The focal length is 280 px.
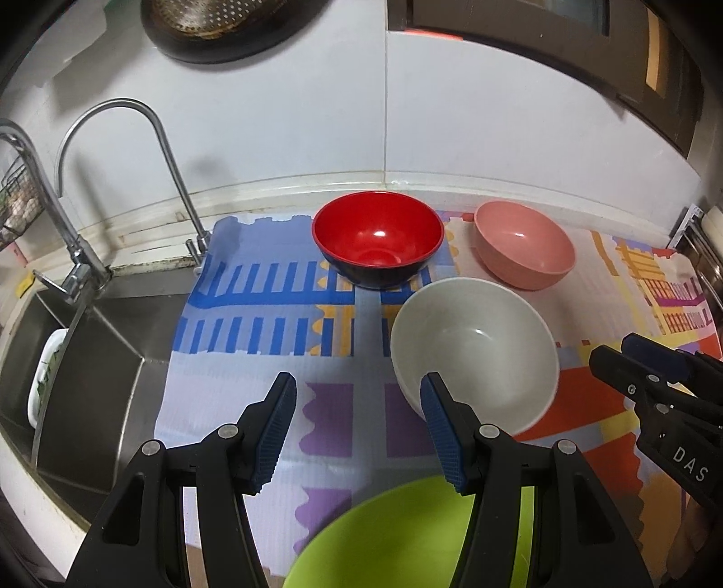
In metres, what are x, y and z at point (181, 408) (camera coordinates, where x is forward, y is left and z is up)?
(0.202, 0.159, -0.091)

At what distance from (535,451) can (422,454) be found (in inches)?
5.09

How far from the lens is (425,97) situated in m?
0.236

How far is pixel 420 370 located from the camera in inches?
7.78

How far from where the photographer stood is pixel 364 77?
221 mm

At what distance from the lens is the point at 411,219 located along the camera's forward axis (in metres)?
0.272

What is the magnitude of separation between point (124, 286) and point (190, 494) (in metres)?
0.338

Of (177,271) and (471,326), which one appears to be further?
(177,271)

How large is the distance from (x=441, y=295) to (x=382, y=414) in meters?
0.102

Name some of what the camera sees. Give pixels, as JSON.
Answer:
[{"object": "sink", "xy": [113, 357]}]

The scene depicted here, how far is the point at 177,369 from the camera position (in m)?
0.226

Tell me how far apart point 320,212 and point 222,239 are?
0.444ft

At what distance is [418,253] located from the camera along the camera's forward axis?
26.8 cm

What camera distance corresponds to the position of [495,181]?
12.44 inches

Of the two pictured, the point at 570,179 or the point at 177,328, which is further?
the point at 570,179

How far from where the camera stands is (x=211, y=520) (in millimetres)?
41

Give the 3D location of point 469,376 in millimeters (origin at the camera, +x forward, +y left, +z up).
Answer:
(207, -90, -55)

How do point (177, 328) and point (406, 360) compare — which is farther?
point (177, 328)
